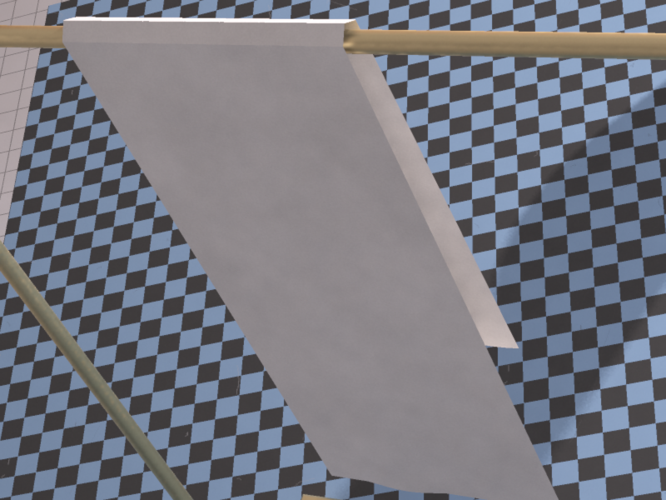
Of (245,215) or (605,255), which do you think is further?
(605,255)

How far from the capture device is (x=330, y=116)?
2.271 ft

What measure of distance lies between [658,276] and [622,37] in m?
0.568

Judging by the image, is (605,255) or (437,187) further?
(605,255)

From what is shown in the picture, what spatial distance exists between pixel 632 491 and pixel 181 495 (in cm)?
24.8

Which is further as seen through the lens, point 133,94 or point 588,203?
point 588,203

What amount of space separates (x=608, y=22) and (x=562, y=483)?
35.3 cm

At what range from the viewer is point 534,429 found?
1133mm

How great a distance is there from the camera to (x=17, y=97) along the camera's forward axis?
8.816 ft

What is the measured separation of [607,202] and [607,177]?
2.0cm

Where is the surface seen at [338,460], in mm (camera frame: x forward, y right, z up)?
(894, 2, -93)

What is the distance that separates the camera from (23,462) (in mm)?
1255

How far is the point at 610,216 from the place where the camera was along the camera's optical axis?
121.2 cm

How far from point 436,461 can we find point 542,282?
1.164ft

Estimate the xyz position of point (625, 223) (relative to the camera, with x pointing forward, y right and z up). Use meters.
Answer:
(1.204, 0.174, 0.016)

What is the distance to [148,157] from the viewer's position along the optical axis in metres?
0.754

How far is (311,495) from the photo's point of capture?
1.146 m

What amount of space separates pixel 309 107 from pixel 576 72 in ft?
2.073

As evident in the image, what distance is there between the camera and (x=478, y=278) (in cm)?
76.9

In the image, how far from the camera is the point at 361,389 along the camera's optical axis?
83.2cm

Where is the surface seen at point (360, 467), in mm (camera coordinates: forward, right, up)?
(892, 12, -96)
